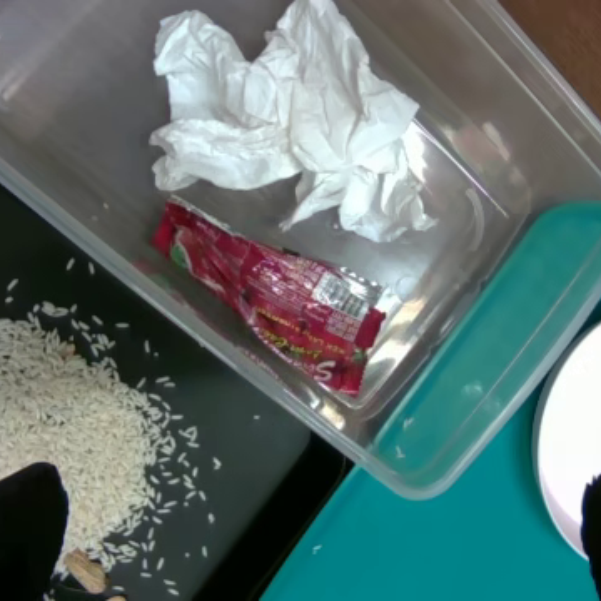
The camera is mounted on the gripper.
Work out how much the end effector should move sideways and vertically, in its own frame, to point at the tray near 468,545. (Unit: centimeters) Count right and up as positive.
9.3, -22.7

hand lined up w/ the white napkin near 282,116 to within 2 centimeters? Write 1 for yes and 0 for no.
0

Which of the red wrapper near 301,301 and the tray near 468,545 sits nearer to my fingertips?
red wrapper

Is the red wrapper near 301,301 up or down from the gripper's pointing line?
down

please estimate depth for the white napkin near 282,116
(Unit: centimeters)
26.2

